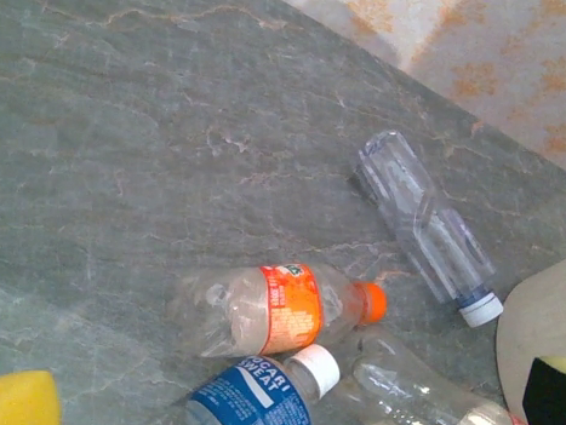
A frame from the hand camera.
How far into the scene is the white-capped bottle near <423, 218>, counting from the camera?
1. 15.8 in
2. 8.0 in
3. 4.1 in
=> 1
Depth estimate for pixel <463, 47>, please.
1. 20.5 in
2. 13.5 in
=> 1
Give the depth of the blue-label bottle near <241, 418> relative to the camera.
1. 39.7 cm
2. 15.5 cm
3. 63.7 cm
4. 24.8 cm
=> 4
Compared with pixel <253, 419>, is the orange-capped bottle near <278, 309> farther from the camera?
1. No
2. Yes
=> 2
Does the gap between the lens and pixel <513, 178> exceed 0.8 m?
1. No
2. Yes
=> 1
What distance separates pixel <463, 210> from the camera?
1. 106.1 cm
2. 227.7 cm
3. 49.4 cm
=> 3
